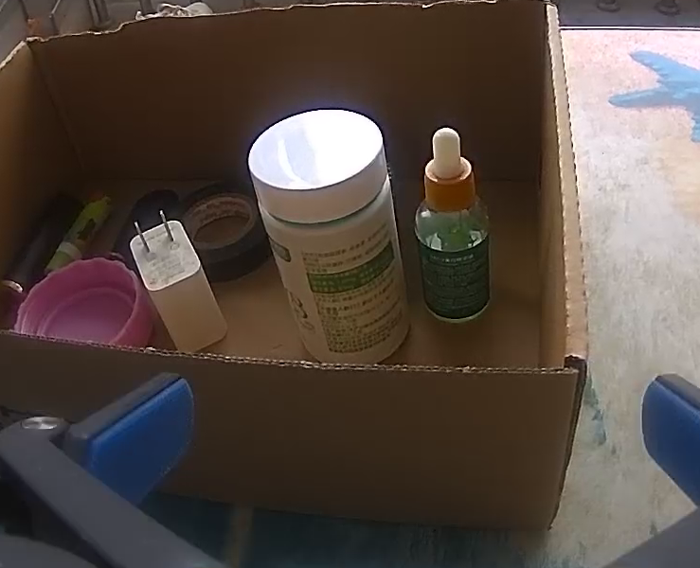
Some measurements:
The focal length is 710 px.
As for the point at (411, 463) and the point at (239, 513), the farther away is the point at (239, 513).
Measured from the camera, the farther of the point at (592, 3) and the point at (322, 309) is the point at (592, 3).
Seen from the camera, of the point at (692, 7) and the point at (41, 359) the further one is the point at (692, 7).
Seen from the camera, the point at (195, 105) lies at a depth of 399 millimetres.
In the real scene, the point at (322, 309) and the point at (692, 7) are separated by 1487 millimetres, point to point.
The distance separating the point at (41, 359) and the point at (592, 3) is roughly 1535 millimetres.
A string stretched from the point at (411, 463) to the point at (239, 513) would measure 96 millimetres.
